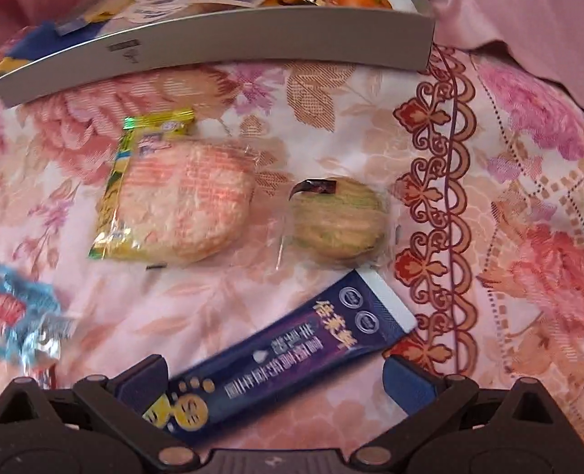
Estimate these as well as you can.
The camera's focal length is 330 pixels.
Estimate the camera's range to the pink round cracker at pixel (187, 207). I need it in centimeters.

Approx. 17.1 centimeters.

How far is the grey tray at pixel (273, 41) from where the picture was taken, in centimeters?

Approx. 16.6 centimeters.

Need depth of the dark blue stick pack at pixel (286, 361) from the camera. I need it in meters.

Approx. 0.146 meters.

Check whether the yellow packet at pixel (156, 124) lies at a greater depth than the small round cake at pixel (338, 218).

Yes.

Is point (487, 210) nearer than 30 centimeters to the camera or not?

Yes.

